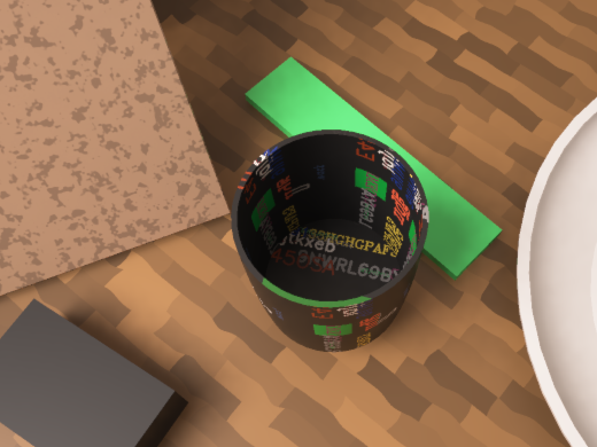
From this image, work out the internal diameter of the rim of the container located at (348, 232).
6 cm.
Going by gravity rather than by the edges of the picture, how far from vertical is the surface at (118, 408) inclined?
90 deg.
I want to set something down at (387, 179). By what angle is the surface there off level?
89 deg.
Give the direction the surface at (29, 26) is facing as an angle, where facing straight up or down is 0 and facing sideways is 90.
58 deg.
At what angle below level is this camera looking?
64 deg.
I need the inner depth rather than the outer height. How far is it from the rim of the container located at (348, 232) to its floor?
6 cm.
